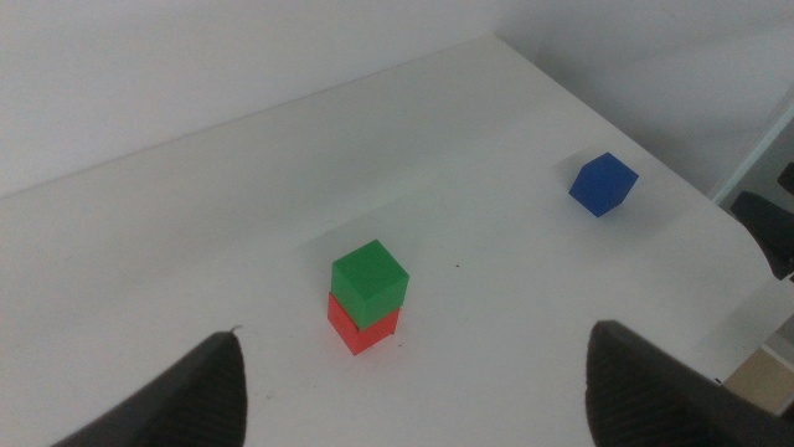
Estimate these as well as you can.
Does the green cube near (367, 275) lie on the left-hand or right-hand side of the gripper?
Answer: left
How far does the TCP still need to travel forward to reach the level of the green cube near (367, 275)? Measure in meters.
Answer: 0.338 meters
